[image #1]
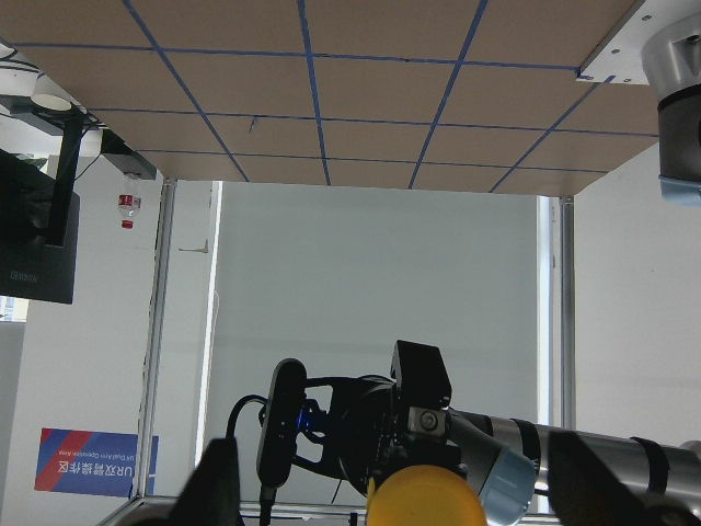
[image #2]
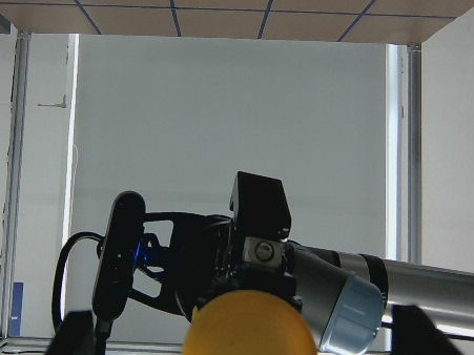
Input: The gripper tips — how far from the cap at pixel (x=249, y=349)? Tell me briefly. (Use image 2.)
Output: Looks like 0.054 metres.
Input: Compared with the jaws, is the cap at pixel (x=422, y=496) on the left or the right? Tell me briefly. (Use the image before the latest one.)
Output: Going by the photo, right.
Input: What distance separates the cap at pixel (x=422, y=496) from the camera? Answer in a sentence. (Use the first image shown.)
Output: Its depth is about 0.231 metres.
